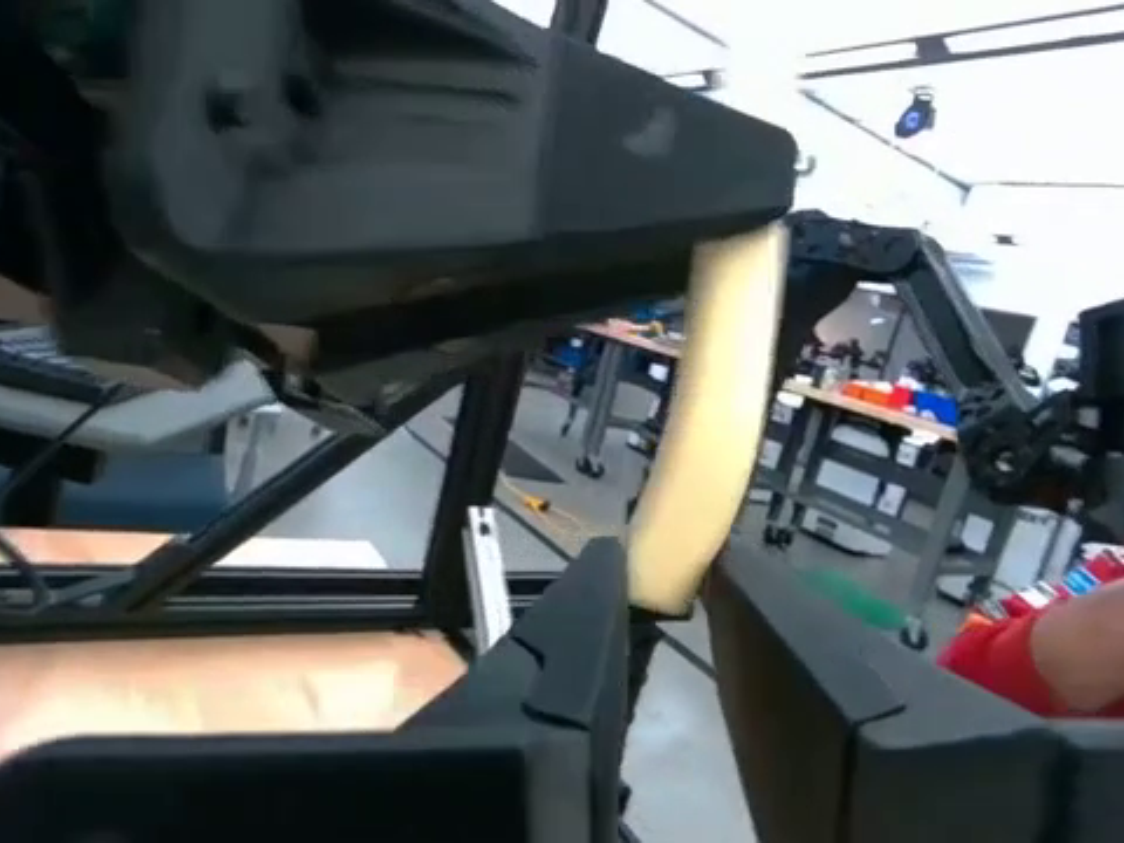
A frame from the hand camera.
**Question:** I want to know how far the pale yellow flat utensil handle is from the camera. Give it in centimetres.
**Answer:** 9.8 cm

**Question:** How long is the pale yellow flat utensil handle in actual size? Give it in centimetres.
**Answer:** 5.3 cm

**Question:** Would you mind estimating how wide the pale yellow flat utensil handle is? Give it in centimetres.
**Answer:** 1.2 cm

